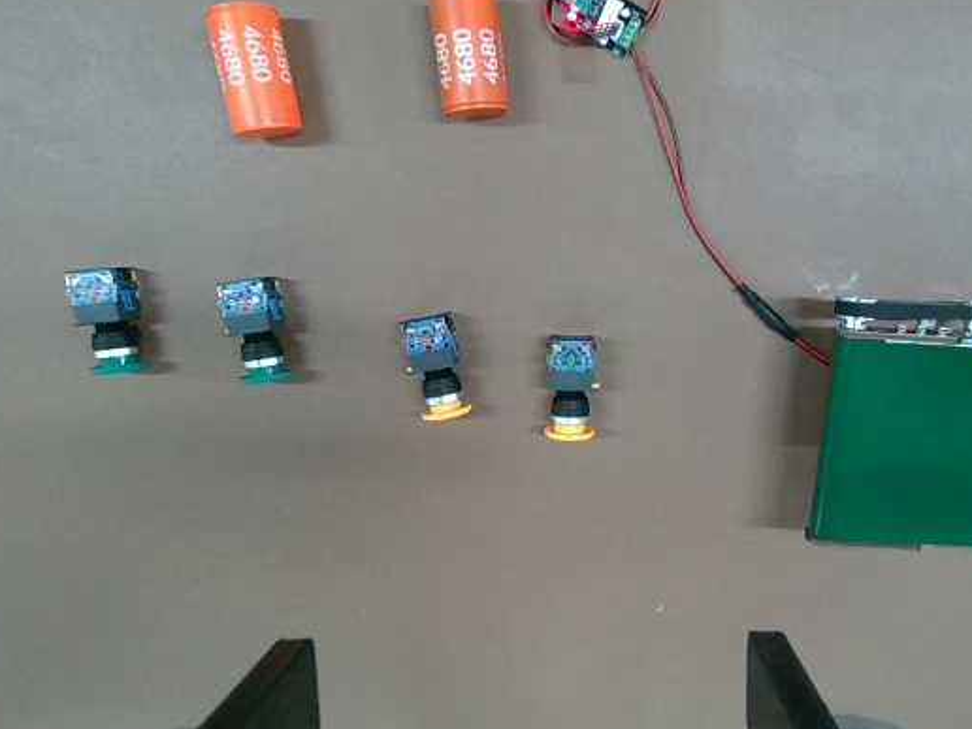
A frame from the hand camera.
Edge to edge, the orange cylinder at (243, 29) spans 0.045 meters.
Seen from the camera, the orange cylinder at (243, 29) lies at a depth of 0.477 meters.
